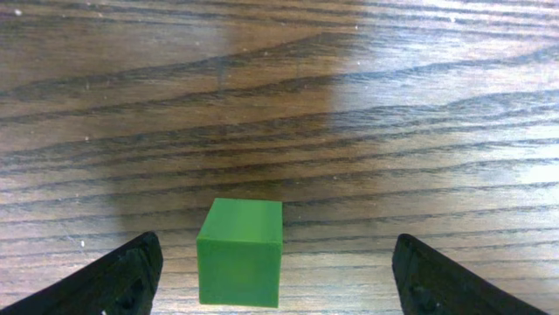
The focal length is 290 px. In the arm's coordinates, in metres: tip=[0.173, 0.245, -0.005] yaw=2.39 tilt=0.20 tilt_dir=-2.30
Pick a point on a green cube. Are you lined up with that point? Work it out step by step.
Green cube: pixel (239, 252)
Where the gripper would land: (279, 248)
Error right in the image: about -0.011 m
Error up in the image: about 0.007 m
Image right, in the arm's axes = (cos(yaw), sin(yaw)) = (cos(2.39), sin(2.39)) = (-0.731, 0.683)
Image up, in the arm's axes = (-sin(yaw), cos(yaw)) = (-0.683, -0.731)
Move = error right * image right + error up * image up = -0.011 * (-0.731, 0.683) + 0.007 * (-0.683, -0.731) = (0.003, -0.013) m
Target = tip + move = (0.173, 0.245) + (0.003, -0.013) = (0.176, 0.232) m
Length of the move = sqrt(0.003^2 + (-0.013)^2) = 0.013 m
Lined up (within 0.02 m)? 0.013 < 0.02, so yes
